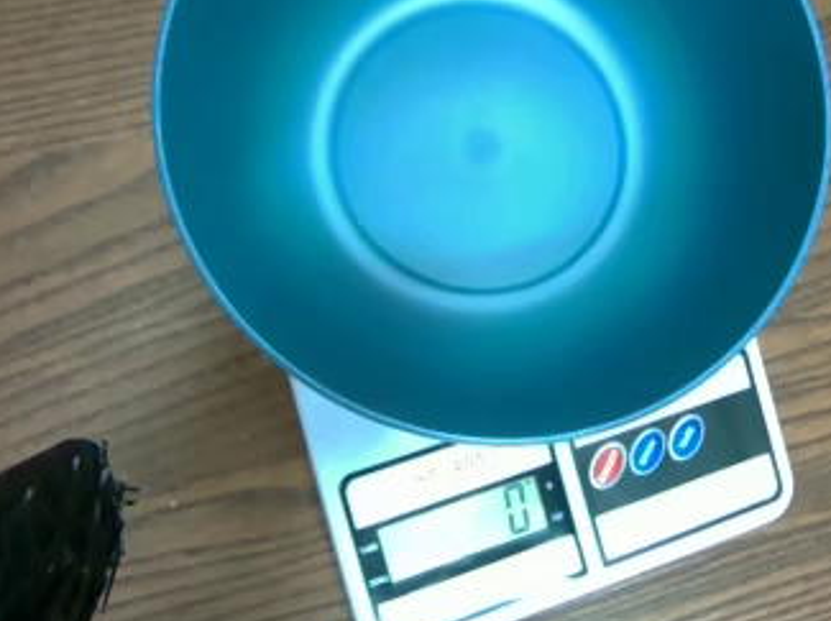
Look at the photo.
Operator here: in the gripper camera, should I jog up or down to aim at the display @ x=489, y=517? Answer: down
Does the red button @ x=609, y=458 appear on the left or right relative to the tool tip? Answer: right
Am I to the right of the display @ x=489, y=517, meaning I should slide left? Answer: yes
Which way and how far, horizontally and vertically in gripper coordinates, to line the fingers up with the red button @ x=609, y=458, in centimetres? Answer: right by 2.8 centimetres, down by 12.5 centimetres
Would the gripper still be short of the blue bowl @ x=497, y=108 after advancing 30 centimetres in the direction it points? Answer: no
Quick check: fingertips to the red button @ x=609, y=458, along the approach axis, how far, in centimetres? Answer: about 13.6 centimetres
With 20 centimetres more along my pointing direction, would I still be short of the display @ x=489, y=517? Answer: no
